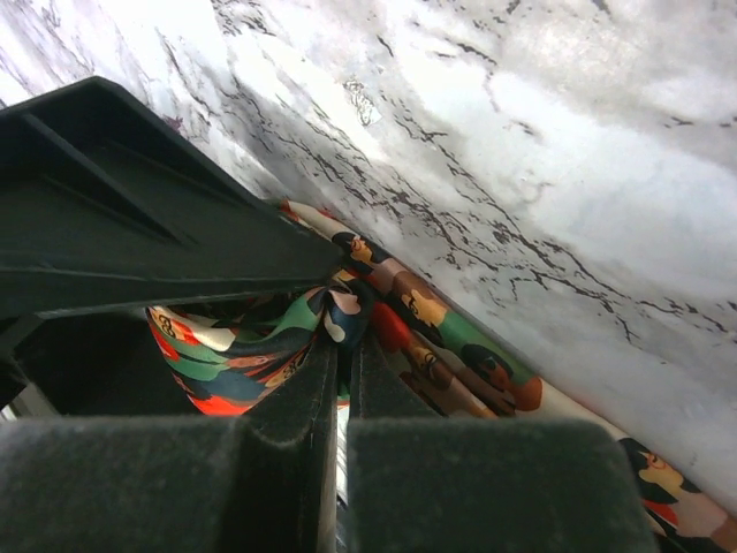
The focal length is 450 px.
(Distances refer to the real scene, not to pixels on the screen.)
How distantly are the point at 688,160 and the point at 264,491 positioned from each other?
0.069 metres

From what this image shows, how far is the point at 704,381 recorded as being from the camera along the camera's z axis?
0.255 ft

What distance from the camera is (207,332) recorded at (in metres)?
0.117

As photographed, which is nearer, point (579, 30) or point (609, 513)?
point (609, 513)

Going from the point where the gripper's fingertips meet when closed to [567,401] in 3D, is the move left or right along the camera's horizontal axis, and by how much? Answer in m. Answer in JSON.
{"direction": "right", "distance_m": 0.050}

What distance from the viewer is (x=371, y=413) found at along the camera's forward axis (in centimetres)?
8.0

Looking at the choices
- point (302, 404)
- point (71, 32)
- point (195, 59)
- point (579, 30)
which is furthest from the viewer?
point (71, 32)

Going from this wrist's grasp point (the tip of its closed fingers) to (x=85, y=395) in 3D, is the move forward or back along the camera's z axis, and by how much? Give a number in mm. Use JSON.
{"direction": "forward", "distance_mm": 19}

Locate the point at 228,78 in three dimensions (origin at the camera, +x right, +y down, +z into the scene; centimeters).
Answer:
(-4.3, -6.0, 13.6)

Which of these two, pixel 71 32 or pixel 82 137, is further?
pixel 71 32

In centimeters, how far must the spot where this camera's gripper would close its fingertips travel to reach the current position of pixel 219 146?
8.5

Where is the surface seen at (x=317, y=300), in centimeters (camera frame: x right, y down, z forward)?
(-1.4, 0.6, 12.0)

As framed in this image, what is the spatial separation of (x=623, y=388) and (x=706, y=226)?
0.040m

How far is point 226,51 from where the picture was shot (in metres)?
0.129

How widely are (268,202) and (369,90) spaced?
6.9cm

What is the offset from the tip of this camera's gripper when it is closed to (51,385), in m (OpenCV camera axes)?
(-0.107, 0.018, 0.008)

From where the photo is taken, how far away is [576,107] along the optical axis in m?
0.070

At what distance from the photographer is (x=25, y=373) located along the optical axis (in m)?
0.149

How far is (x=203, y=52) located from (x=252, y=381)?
101mm

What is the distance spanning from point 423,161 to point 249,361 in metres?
0.068

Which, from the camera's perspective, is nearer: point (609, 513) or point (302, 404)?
point (609, 513)

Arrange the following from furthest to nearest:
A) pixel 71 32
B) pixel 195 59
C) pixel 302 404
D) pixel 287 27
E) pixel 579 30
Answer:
pixel 71 32 → pixel 195 59 → pixel 287 27 → pixel 302 404 → pixel 579 30

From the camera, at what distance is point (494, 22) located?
2.82 inches

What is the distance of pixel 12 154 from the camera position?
0.103m

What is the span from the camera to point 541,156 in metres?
0.078

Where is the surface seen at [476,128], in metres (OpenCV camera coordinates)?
(0.019, -0.028, 0.084)

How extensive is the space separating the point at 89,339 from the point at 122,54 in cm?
11.5
